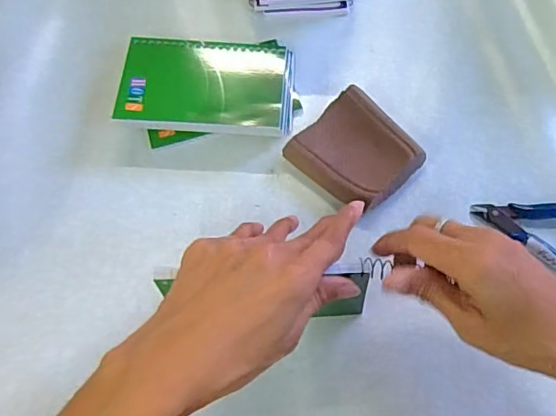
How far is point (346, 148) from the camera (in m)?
0.409
